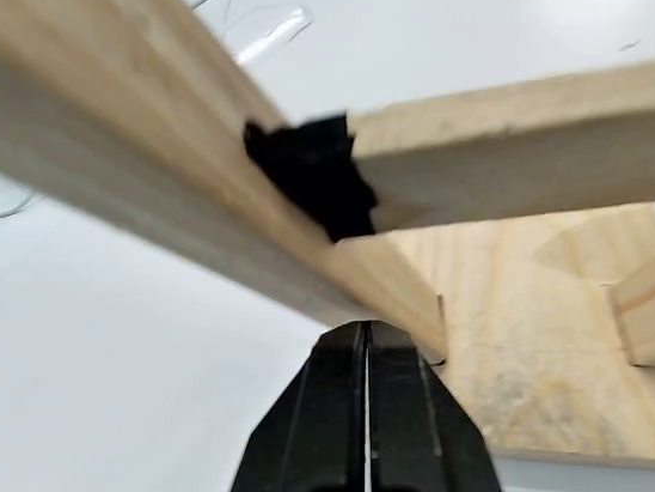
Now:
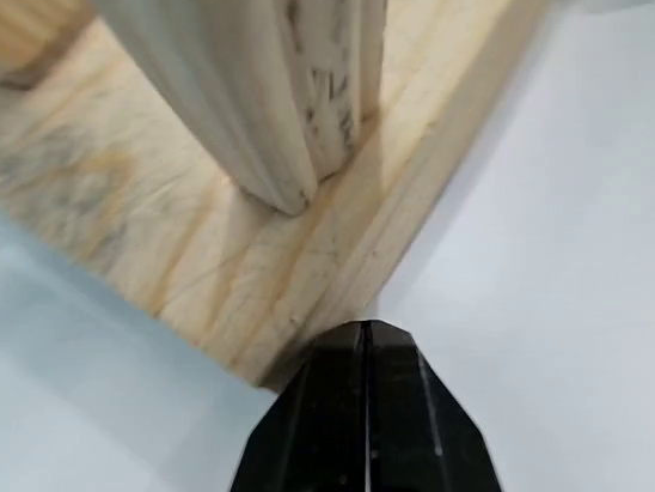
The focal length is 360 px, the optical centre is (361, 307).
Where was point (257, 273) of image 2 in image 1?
moved
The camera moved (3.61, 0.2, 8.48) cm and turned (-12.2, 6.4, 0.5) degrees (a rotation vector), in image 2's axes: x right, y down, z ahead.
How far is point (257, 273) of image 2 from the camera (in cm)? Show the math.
Match in image 1: it moved, so can't triangulate
Estimated depth ≈ 8.3 cm
